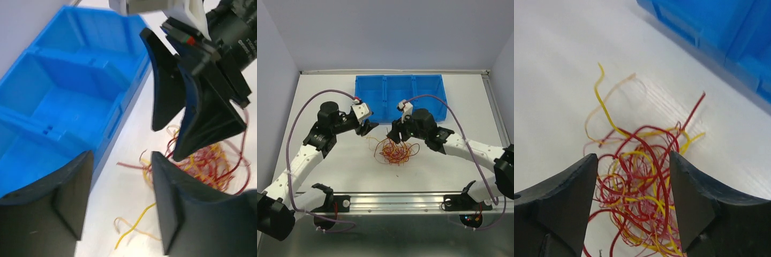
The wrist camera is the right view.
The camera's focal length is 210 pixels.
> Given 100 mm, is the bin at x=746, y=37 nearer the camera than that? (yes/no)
No
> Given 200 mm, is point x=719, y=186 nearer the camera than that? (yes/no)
Yes
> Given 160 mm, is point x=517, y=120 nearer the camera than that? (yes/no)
No
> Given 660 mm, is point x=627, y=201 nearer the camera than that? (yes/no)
Yes
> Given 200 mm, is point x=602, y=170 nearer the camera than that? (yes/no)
No
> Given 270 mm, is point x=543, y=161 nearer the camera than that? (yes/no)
No
